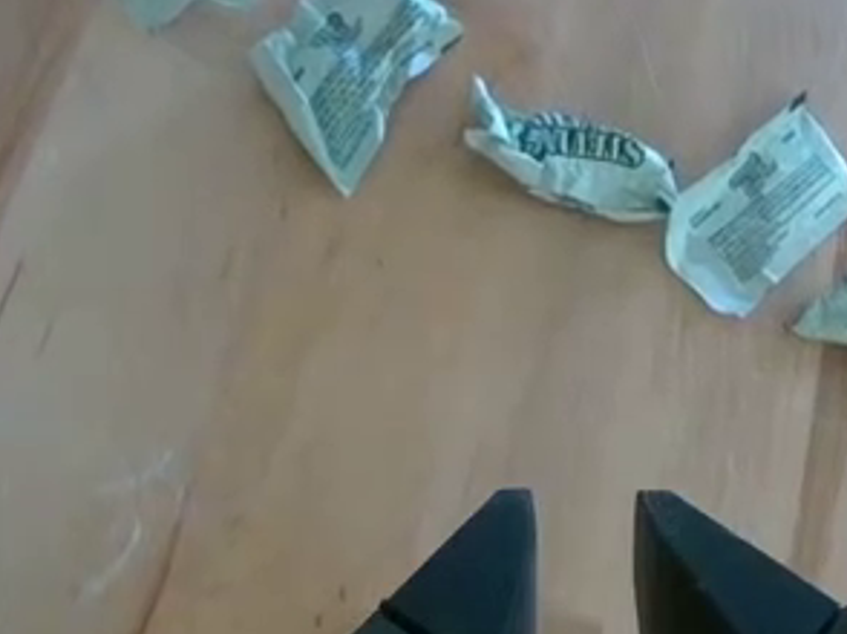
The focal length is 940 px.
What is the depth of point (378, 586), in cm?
18.3
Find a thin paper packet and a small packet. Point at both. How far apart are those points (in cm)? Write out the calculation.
Thin paper packet: at (370, 30), depth ≈ 19.7 cm
Small packet: at (589, 168), depth ≈ 20.5 cm
Gap across the image ≈ 5.4 cm
Depth gap = 20.5 − 19.7 = 0.8 cm
Straight-line distance = √(gap across the image² + depth gap²) = √(5.4² + 0.8²) = 5.5 cm
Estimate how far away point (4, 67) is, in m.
0.174
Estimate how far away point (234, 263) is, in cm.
18.4
